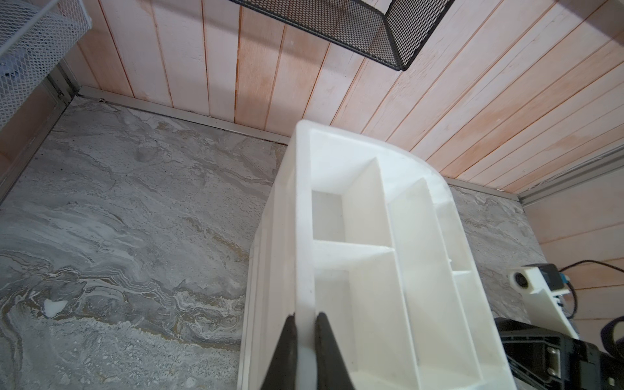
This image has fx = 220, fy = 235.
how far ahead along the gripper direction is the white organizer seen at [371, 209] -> about 3.7 inches
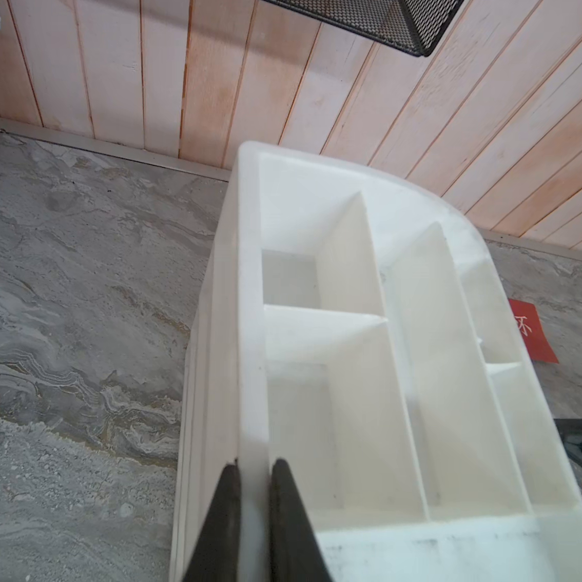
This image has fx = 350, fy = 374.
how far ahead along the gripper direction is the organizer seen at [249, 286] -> about 1.3 inches
